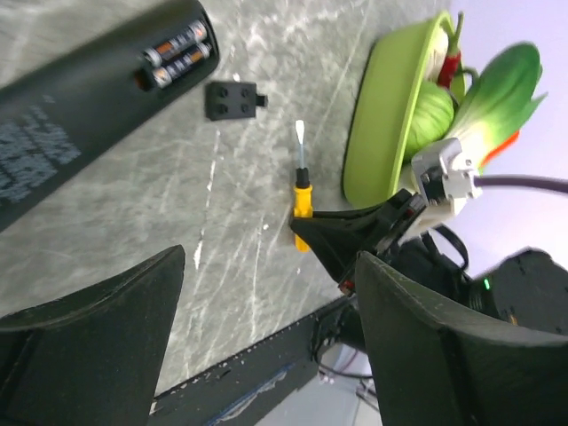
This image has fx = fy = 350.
(1) Operator question: is the lime-green plastic tray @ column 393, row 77 on the right of the gripper? Reply YES or NO.
Solution: YES
(2) How far forward, along the gripper's axis, is the screwdriver from the tips of the jaws (centimetres)? Number only.
Solution: 15.6
(3) How far ahead of your fingertips is the lime-green plastic tray, counting only the way the gripper faces (centimetres)? Number only.
Solution: 30.2
(4) Which way to the screwdriver from the tool tip, left or right?
Solution: right
